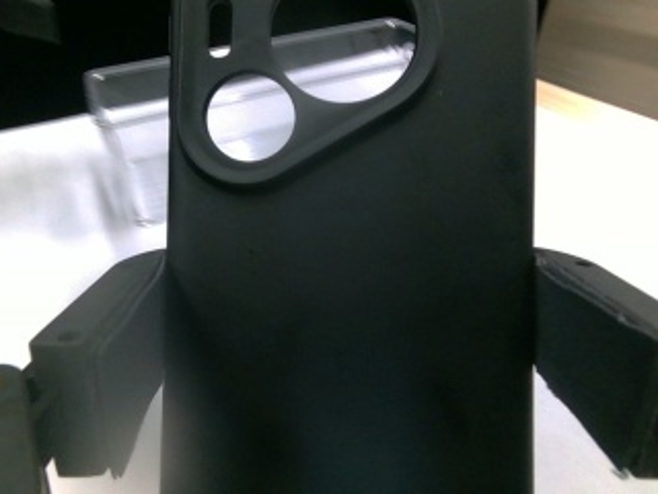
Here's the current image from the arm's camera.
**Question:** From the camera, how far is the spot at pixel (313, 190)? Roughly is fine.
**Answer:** 8 cm

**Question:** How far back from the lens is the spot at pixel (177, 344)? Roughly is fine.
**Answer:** 8 cm

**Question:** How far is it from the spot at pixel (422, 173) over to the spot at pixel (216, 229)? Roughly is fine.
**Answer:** 4 cm

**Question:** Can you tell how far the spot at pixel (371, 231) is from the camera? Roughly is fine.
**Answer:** 8 cm

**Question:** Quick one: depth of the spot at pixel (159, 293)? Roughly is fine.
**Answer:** 8 cm

